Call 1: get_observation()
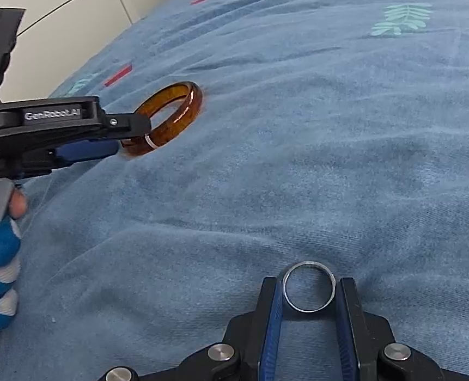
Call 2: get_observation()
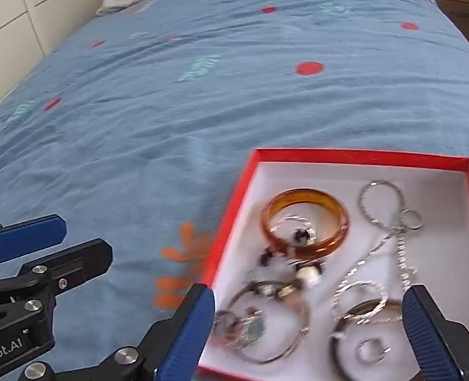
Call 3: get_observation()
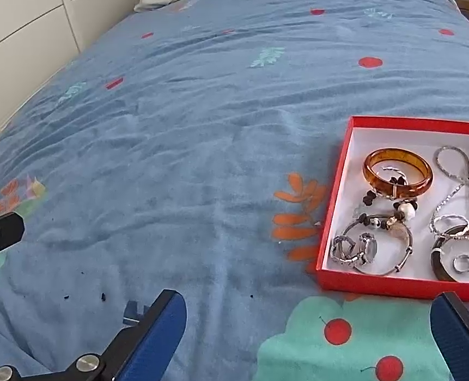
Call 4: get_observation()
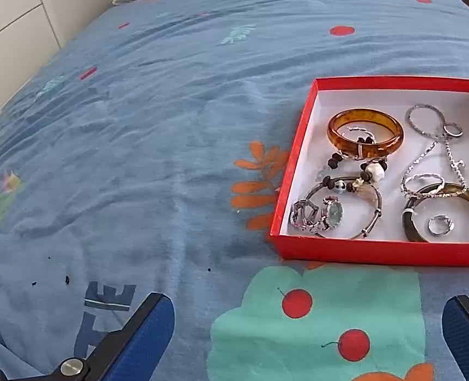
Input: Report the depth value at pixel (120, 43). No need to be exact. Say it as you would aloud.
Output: seventy-nine centimetres
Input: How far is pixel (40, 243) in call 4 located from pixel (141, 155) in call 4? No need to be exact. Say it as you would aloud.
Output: seventeen centimetres
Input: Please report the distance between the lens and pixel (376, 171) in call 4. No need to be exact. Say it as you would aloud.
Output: twenty-seven centimetres
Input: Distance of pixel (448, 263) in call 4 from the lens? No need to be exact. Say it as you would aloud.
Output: twenty centimetres
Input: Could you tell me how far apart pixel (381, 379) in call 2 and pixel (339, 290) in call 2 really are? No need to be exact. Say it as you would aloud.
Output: eight centimetres
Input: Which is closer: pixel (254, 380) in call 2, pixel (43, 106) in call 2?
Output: pixel (254, 380) in call 2
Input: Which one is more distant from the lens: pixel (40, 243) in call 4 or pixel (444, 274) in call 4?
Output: pixel (40, 243) in call 4
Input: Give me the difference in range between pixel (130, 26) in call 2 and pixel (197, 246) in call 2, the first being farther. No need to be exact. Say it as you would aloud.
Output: sixty-eight centimetres
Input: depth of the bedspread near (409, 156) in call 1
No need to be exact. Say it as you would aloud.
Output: thirteen centimetres
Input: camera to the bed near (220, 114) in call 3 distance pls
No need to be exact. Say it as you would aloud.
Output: fifty centimetres
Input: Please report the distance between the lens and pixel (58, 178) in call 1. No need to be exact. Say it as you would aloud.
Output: twenty-eight centimetres
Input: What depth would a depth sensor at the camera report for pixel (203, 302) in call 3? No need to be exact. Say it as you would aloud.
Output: twenty-nine centimetres
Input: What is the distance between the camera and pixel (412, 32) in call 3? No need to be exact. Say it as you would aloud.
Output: sixty-three centimetres
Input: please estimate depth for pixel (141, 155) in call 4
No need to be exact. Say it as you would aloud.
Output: forty centimetres
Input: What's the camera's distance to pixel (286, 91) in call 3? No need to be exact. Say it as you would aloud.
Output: fifty-one centimetres
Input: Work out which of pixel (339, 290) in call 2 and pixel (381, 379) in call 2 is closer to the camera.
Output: pixel (381, 379) in call 2
